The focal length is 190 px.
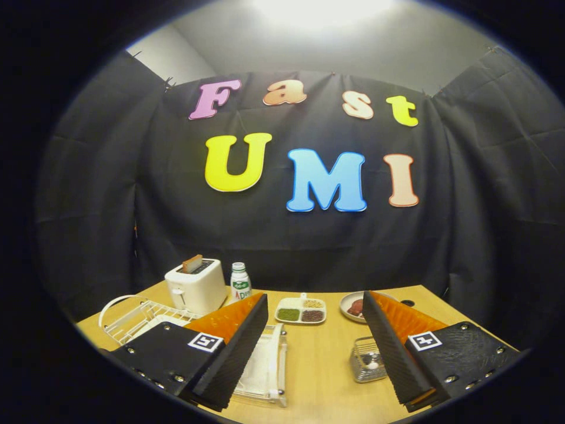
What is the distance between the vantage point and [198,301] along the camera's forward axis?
42.1 centimetres

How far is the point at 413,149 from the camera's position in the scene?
0.738m

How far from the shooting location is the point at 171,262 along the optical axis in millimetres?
774

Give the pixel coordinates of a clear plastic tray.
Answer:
(267, 368)

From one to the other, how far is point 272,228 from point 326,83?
87.8 cm

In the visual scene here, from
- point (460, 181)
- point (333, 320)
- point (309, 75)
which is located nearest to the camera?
point (333, 320)

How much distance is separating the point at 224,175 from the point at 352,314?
2.442 ft

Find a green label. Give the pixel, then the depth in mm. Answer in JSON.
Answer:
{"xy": [241, 284], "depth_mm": 474}

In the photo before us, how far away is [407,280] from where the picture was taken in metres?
0.709

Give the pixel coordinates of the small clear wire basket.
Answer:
[366,360]

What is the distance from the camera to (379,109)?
0.757 meters

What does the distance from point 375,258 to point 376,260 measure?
1.6cm

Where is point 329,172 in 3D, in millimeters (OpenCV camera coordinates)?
(189, -186, 759)

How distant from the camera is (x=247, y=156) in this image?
0.782 m

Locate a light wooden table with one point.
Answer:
[319,365]

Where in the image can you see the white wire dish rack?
[133, 315]

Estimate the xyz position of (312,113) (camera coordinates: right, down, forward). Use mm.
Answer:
(115, -523, 775)

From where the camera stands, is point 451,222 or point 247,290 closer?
point 247,290

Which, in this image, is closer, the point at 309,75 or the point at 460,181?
the point at 460,181

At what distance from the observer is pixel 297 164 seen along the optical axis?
76.8 cm

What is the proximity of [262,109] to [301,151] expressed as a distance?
0.320m

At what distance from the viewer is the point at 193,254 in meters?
0.775
